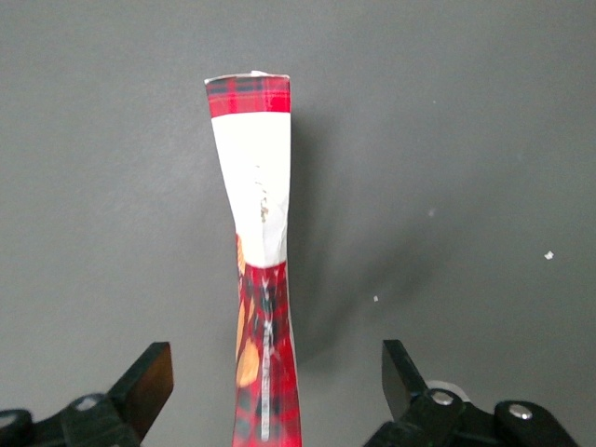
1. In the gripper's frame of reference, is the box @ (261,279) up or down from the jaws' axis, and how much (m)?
0.021 m up
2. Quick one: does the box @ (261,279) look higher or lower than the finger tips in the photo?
higher
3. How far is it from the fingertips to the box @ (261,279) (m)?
0.037 m
